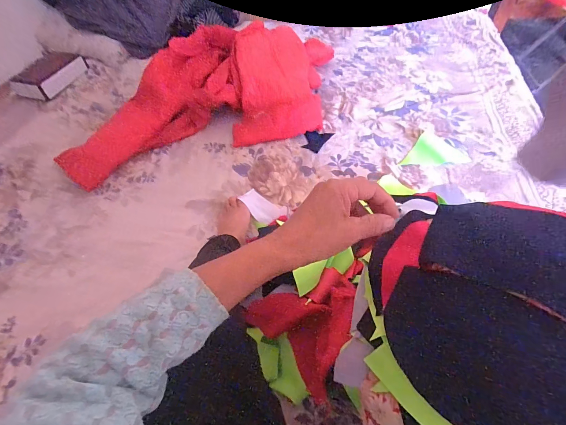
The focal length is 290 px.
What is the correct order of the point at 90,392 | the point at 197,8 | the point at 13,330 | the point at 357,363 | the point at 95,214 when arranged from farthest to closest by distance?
the point at 197,8 > the point at 95,214 > the point at 13,330 > the point at 357,363 > the point at 90,392

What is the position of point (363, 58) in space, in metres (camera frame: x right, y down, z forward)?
(0.317, -0.603, 1.141)

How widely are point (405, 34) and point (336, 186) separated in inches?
51.31

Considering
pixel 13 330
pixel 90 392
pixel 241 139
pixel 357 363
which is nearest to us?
pixel 90 392

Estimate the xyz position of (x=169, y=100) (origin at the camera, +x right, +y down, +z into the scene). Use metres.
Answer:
(-0.343, -0.338, 0.881)

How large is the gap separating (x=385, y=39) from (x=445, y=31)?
26.9cm

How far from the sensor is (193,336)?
0.24 m

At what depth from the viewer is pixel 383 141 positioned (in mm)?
866

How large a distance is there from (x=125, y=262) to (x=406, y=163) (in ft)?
2.60

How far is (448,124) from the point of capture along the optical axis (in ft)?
2.92

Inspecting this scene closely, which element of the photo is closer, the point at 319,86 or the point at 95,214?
the point at 95,214

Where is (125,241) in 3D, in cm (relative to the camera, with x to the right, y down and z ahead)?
(-40.2, 7.4, 74.4)

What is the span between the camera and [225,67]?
3.013 feet

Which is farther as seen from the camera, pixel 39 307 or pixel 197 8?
pixel 197 8

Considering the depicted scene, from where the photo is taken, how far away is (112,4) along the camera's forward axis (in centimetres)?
116.0

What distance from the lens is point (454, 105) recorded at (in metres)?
0.94

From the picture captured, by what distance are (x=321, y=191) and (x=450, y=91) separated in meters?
0.97

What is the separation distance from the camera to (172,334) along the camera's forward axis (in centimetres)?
23.1

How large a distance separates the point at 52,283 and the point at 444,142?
3.479ft

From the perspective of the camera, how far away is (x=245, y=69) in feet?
2.86

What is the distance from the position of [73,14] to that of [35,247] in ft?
3.18

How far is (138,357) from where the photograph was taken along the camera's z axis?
0.22 meters

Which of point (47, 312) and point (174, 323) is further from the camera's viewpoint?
point (47, 312)
